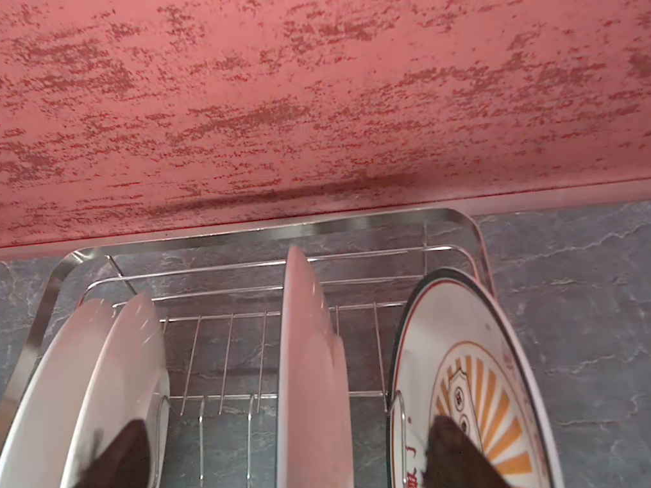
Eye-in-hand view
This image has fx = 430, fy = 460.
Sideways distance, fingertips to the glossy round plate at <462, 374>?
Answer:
It's 3.6in right.
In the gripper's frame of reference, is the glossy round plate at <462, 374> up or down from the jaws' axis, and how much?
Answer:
It's 3.3in down.
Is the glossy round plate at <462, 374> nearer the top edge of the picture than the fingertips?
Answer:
Yes.
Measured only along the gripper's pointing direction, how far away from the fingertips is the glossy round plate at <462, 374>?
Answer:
The glossy round plate at <462, 374>: 3.9in.
